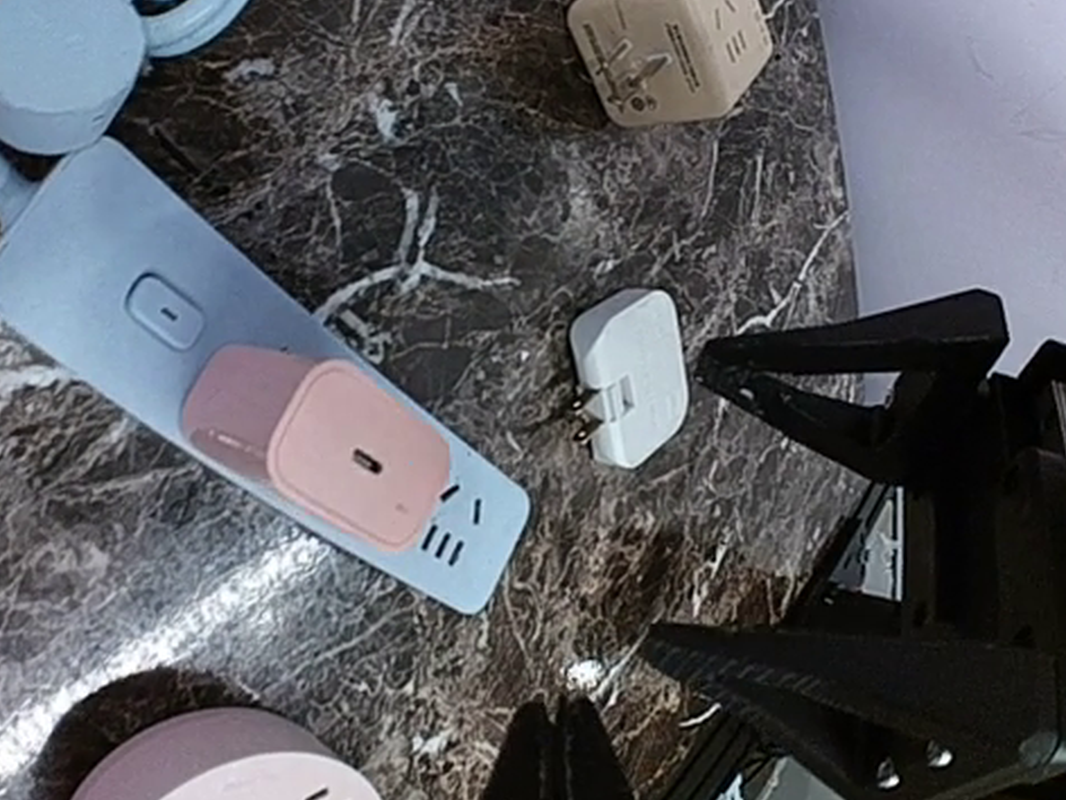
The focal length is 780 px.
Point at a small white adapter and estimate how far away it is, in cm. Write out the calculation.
Location: (626, 340)
Opposite edges: (618, 295), (641, 461)
Apparent size = sqrt((641 - 618)^2 + (461 - 295)^2) = 168 px
Real size ≈ 6.9 cm
Depth = focal length * real size / apparent size = 780 * 6.9 / 168 = 32.0 cm
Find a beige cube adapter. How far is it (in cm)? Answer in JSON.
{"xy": [671, 32], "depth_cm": 26.2}
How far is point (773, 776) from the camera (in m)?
0.507
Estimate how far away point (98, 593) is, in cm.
16.5
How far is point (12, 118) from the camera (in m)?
0.118
